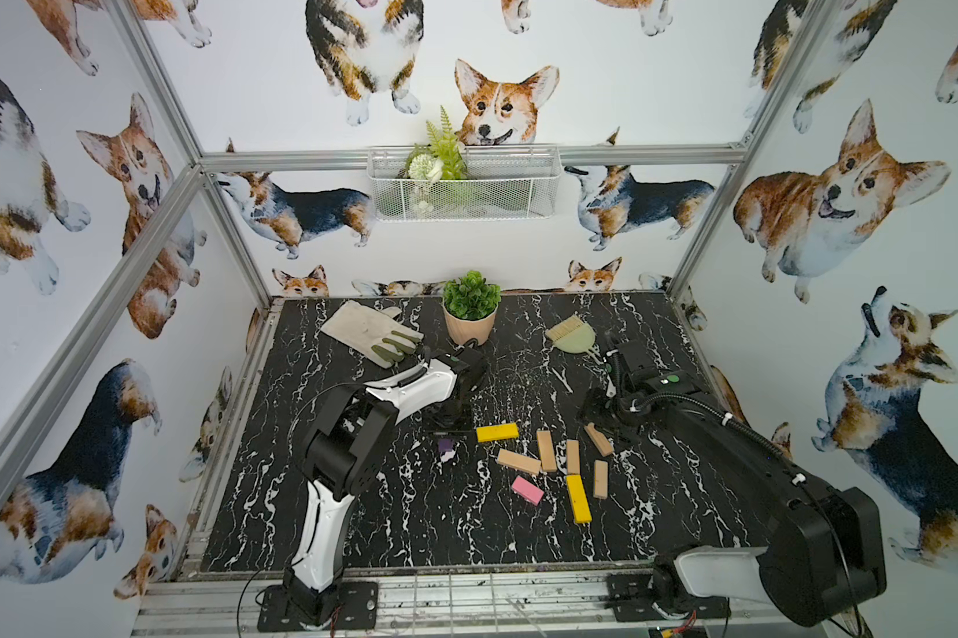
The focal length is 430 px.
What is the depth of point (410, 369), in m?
0.670
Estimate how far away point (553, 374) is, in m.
1.071
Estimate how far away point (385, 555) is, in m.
0.810
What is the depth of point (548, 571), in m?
0.806
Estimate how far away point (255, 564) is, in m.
0.800
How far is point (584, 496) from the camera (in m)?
0.869
